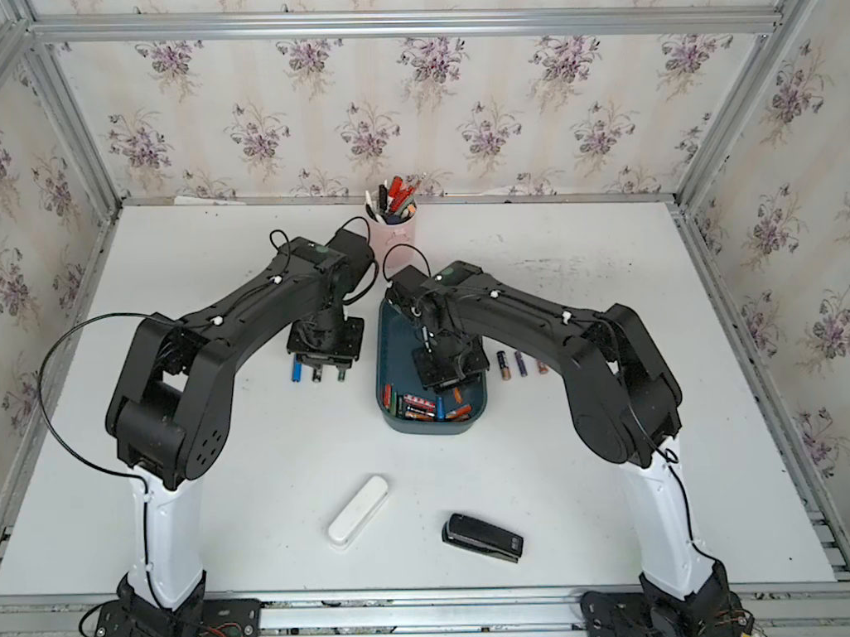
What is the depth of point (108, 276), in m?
1.12
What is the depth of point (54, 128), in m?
1.08
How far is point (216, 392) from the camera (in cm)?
51.2
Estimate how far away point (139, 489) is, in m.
0.56
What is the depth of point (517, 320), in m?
0.63
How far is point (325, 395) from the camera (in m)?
0.97
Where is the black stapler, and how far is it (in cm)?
(460, 529), 79.1 cm
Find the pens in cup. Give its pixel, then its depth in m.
(394, 204), 1.086 m
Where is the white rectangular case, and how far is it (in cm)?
(345, 526), 79.6 cm
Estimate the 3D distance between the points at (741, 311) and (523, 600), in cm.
68.3
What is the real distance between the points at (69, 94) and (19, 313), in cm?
38.5
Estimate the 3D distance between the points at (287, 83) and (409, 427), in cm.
62.2
